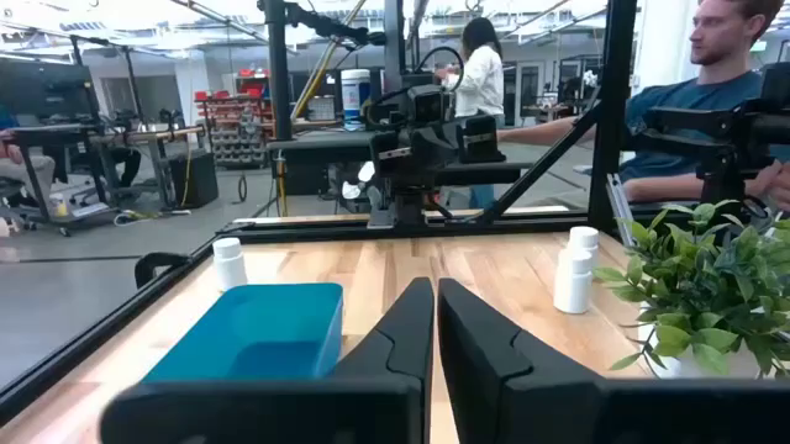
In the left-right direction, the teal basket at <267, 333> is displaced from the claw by 16.4 cm left.
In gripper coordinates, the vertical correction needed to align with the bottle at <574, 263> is 15.3 cm down.
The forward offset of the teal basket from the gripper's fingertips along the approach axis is 29.5 cm.
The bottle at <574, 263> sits 42.9 cm from the gripper's fingertips.
